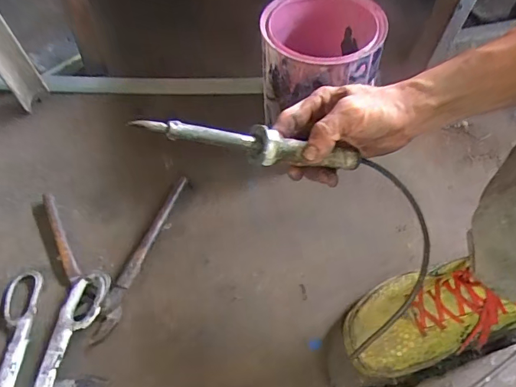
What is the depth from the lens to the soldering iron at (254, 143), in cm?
36.1
